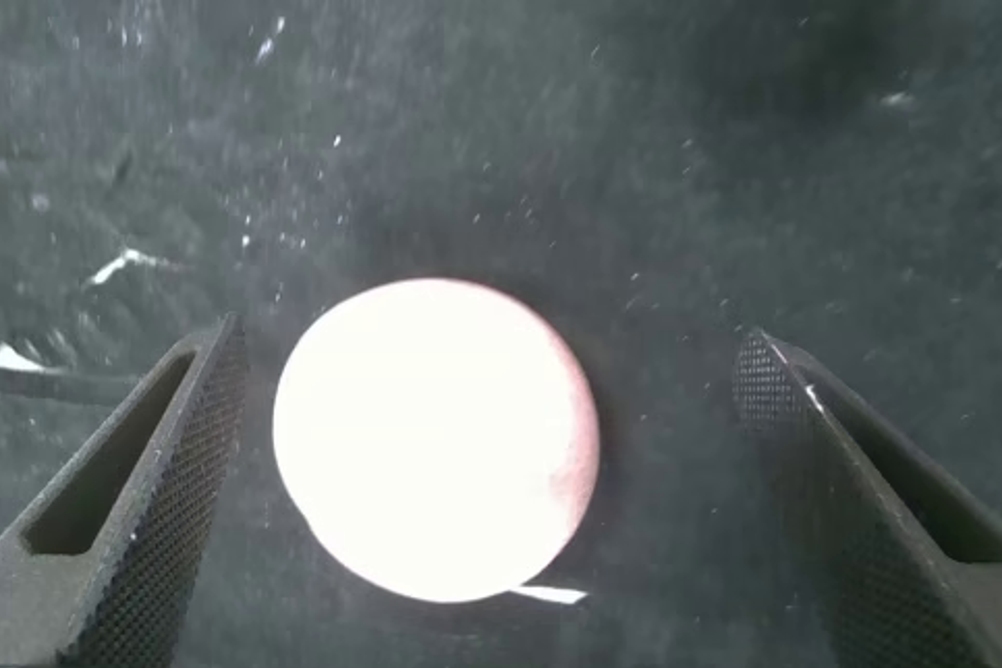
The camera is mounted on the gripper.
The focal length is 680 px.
### Before I pick it up, is the pink ball at (434, 440) wider than 110 millimetres? Write 1 for yes and 0 for no.
0

